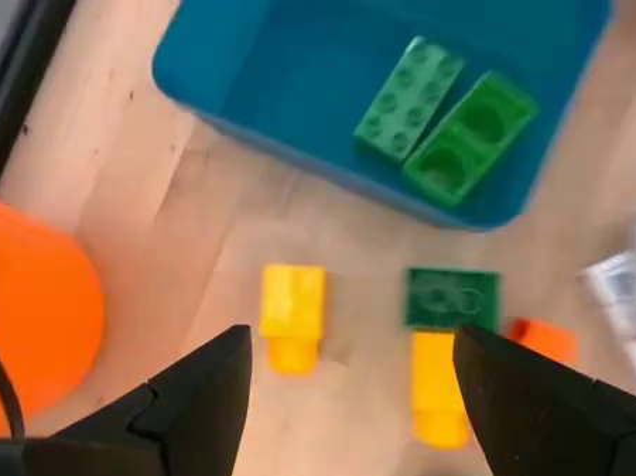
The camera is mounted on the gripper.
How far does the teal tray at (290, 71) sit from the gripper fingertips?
21.7 cm.
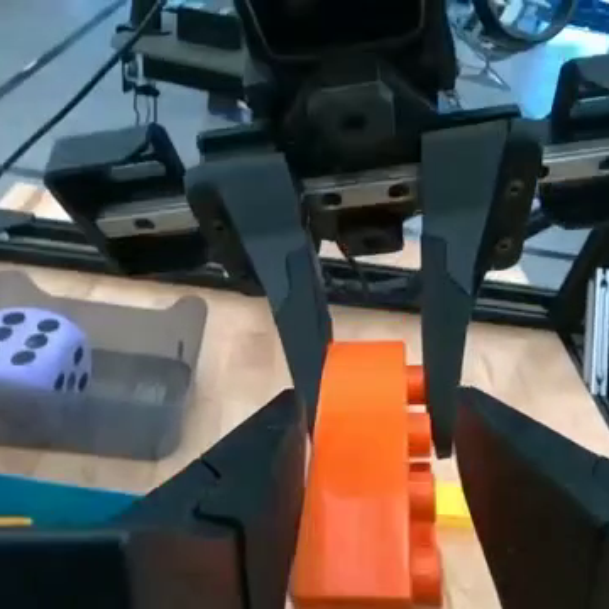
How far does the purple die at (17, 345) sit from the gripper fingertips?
39.8 cm.
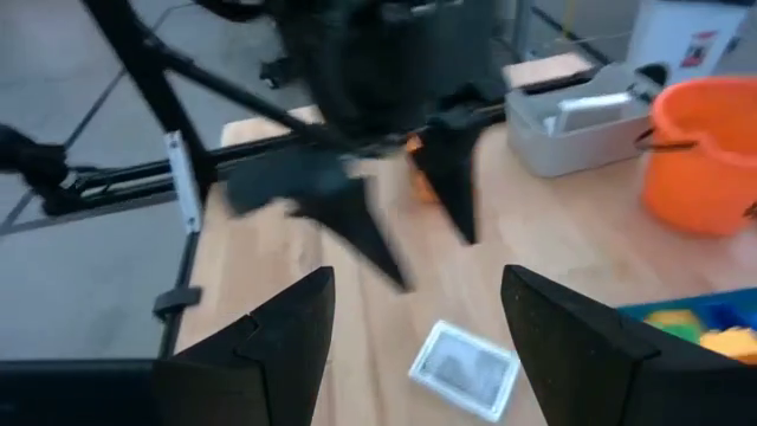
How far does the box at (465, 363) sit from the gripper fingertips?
30.0 cm.
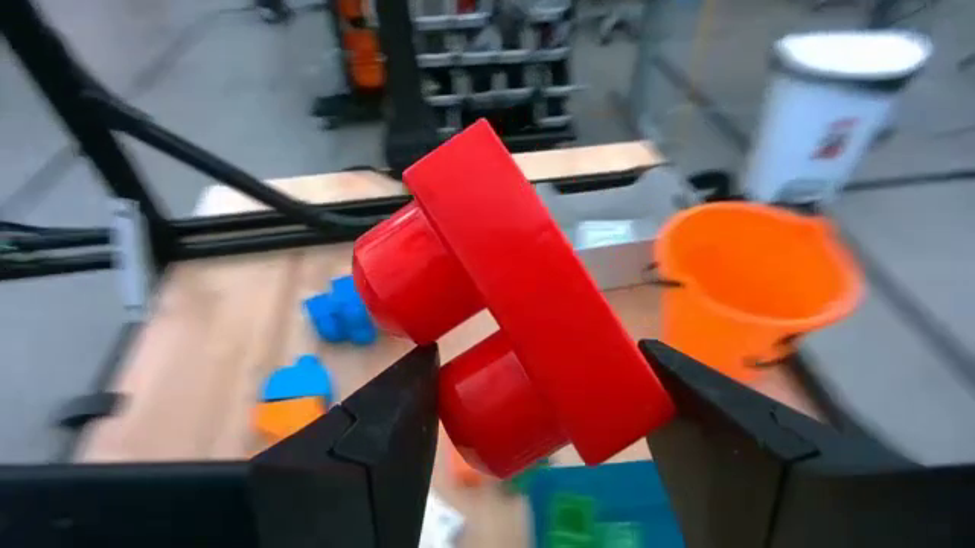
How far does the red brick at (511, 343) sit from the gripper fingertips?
2.4 cm.
